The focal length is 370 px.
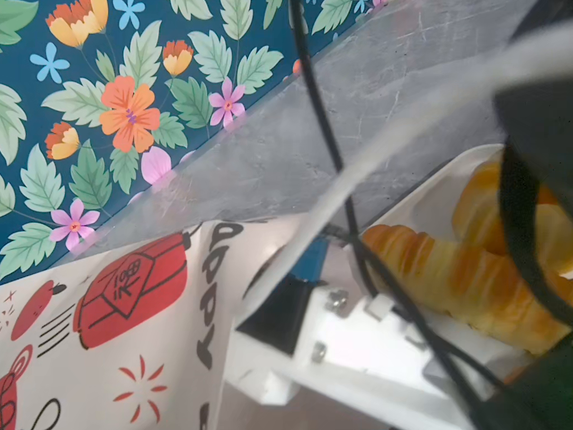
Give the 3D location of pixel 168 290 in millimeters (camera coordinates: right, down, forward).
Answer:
(-47, 28, 139)

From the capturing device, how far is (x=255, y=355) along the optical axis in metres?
0.12

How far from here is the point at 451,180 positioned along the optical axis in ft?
1.22

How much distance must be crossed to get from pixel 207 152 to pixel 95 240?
0.17 metres

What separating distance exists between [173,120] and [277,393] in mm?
393

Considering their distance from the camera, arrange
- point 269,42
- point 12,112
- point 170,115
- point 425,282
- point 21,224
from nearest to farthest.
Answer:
1. point 425,282
2. point 12,112
3. point 21,224
4. point 170,115
5. point 269,42

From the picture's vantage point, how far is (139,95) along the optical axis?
409 millimetres

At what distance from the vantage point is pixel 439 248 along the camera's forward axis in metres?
0.29

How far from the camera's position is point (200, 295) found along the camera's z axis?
0.13m

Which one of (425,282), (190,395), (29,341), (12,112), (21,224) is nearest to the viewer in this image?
(190,395)

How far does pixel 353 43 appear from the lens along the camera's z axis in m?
0.55

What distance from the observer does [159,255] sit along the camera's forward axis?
15.2cm

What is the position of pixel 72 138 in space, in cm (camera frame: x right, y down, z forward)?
(-23.0, -7.8, 37.1)

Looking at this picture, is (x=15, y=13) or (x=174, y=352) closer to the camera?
(x=174, y=352)

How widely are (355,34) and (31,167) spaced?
1.457 feet

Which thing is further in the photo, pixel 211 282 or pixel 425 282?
pixel 425 282

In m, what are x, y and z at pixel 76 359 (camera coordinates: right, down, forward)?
(-0.087, 0.056, 0.135)

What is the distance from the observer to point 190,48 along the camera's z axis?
0.43 m

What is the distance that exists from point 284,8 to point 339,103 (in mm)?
142

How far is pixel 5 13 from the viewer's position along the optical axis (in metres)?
0.29

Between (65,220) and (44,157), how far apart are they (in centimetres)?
7.5

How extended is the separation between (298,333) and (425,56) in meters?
0.46

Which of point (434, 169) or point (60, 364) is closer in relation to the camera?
point (60, 364)
